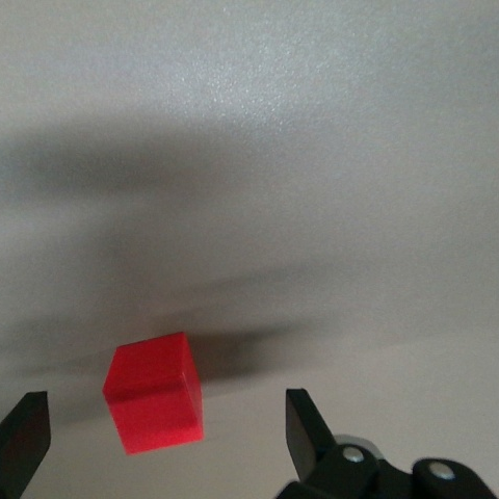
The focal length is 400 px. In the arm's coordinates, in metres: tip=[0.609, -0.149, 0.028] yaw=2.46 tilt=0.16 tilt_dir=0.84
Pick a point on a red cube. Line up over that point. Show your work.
Red cube: pixel (152, 390)
Spot straight below the gripper: (168, 397)
Offset right in the picture ≈ -0.007 m
Offset up in the picture ≈ 0.005 m
Picture right, in the arm's axes = (cos(yaw), sin(yaw)) = (cos(2.46), sin(2.46)) = (-0.777, 0.630)
Picture up, in the arm's axes = (-sin(yaw), cos(yaw)) = (-0.630, -0.777)
Move = offset right × picture right + offset up × picture up = -0.007 × (-0.777, 0.630) + 0.005 × (-0.630, -0.777) = (0.002, -0.008) m
Goal = tip + move = (0.609, -0.149) + (0.002, -0.008) = (0.611, -0.157) m
Length of the move = √(0.002² + (-0.008)²) = 0.008 m
Lined up before the move (within 0.02 m)? 0.008 < 0.02, so yes
